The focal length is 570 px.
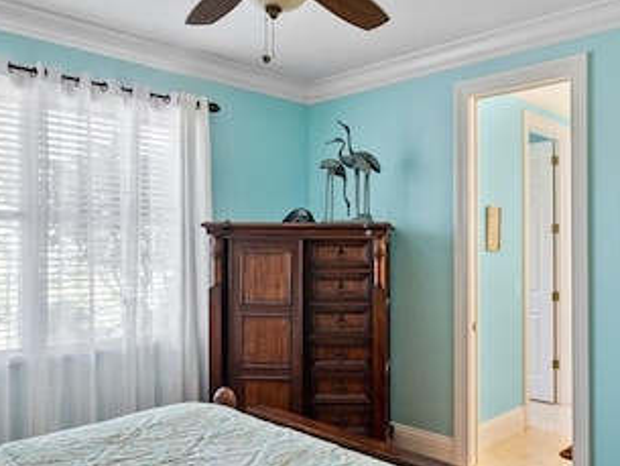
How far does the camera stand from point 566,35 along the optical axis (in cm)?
293

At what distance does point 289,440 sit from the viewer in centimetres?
188

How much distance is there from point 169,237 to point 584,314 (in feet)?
8.05

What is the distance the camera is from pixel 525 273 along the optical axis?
4.32 meters

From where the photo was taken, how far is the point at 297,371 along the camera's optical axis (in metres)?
3.41

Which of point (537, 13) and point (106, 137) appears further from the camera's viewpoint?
point (106, 137)

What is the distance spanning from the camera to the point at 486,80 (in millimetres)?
3322

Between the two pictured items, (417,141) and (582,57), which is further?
(417,141)

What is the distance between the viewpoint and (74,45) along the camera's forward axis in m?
3.46

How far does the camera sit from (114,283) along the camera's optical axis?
343cm

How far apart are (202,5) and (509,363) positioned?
128 inches

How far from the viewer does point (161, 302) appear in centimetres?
362

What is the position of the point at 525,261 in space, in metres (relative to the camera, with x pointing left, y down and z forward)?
(-1.72, 0.23, 4.33)

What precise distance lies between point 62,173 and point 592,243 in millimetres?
2834

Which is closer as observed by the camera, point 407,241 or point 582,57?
point 582,57

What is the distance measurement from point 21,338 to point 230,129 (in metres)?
1.81

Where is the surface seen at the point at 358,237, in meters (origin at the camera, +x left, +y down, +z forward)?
(-0.32, 0.03, 3.51)

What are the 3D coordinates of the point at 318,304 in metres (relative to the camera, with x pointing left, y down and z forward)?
(-0.07, 0.44, 3.51)

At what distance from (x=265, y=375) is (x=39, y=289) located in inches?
49.7

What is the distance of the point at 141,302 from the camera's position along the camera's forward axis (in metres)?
3.50

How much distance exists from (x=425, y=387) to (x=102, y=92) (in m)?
2.63
